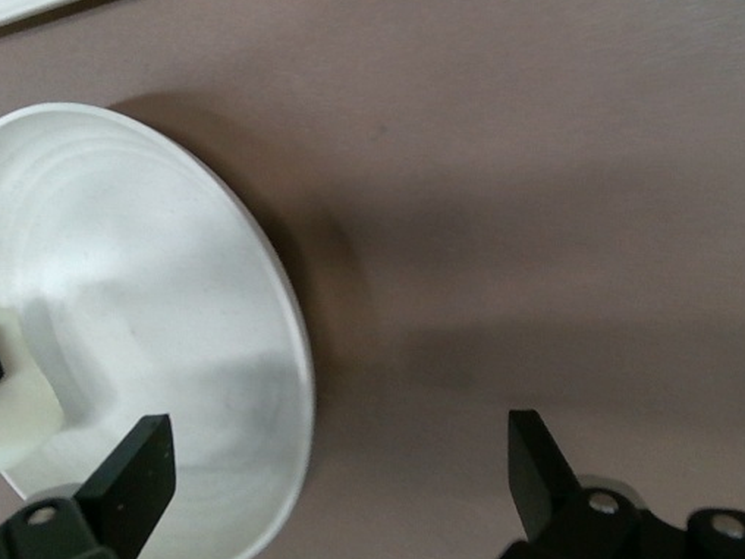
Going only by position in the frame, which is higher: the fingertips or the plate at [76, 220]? The plate at [76, 220].
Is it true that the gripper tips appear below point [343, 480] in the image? No.
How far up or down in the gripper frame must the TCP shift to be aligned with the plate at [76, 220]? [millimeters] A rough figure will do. 49 mm up.
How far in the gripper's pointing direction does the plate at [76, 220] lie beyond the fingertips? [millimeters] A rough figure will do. 83 mm.
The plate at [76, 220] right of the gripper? No.
